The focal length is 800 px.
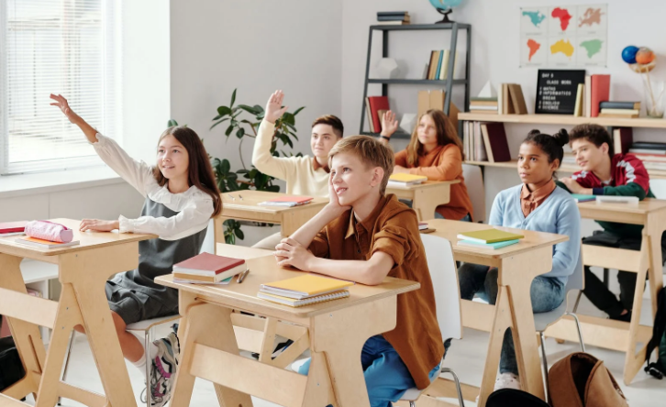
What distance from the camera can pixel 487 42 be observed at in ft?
17.7

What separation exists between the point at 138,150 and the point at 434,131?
1808 mm

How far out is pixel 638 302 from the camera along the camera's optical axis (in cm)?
339

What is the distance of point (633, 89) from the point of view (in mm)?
4855

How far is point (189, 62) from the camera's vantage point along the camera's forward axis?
485cm

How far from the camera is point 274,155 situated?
5.39 m

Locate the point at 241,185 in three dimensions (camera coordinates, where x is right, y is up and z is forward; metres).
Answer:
(-0.58, 0.11, 5.03)

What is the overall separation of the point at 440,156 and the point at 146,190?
6.60ft

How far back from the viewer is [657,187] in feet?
13.2

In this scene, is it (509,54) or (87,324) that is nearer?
(87,324)

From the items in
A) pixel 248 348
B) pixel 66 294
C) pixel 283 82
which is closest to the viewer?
pixel 66 294

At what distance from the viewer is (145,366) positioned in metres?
2.88

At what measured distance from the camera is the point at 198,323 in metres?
2.15

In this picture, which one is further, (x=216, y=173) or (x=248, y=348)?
(x=216, y=173)

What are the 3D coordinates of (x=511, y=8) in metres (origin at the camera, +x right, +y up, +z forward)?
(1.18, 1.29, 5.27)

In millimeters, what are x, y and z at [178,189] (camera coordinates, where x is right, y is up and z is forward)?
(-591, 54, 3039)

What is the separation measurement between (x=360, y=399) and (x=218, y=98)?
3.42m

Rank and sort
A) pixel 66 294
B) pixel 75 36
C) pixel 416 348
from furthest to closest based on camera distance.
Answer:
pixel 75 36 → pixel 66 294 → pixel 416 348

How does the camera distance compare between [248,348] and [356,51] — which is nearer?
[248,348]

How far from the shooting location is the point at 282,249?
7.29 feet

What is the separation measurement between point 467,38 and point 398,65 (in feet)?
1.95

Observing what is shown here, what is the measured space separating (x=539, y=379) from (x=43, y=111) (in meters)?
3.18

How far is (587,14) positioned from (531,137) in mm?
2206
